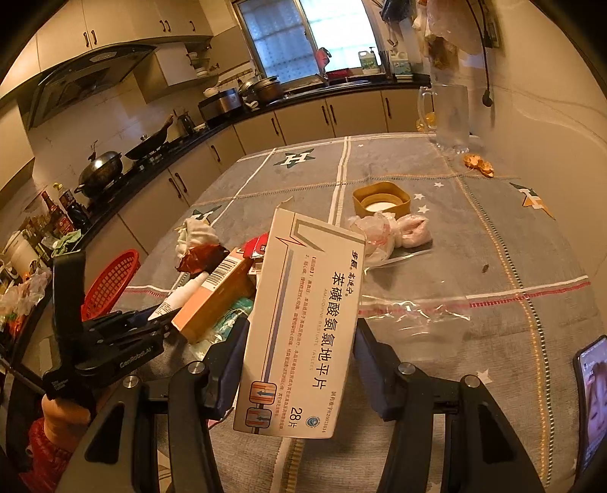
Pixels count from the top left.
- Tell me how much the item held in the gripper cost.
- Can't tell; no price is visible.
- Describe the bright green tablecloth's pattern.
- The tablecloth is grey, not green, with stars and stripes.
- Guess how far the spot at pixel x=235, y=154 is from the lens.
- 1.56 m
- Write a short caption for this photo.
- A gripper holding a box over a kitchen table
